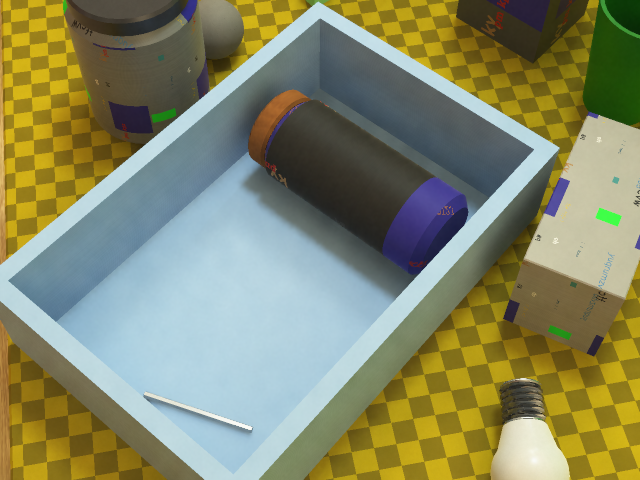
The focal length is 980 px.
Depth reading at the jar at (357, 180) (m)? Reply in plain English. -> Close to 0.620 m.
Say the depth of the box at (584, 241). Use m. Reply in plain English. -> Somewhere near 0.579 m.
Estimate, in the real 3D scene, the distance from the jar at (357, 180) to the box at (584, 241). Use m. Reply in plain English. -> approx 0.144 m
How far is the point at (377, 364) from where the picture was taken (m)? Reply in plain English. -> 0.560 m from the camera.
